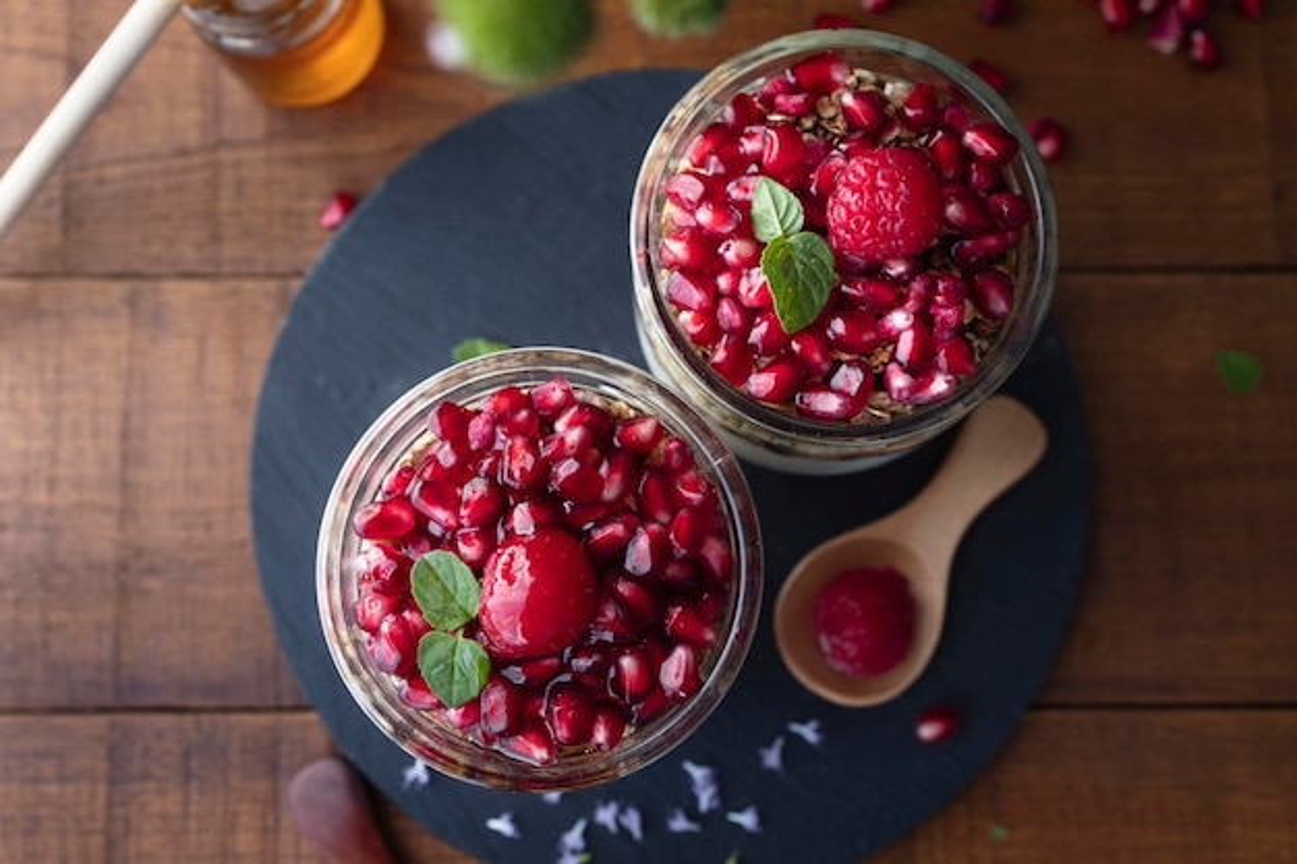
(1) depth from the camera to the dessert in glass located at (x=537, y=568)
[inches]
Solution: about 14.9 inches
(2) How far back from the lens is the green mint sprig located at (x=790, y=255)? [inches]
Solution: about 15.3 inches
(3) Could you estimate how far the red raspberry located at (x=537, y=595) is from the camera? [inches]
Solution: about 14.8 inches
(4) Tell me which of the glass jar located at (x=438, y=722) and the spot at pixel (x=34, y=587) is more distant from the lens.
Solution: the spot at pixel (x=34, y=587)
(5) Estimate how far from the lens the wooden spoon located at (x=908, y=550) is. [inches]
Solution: about 18.2 inches
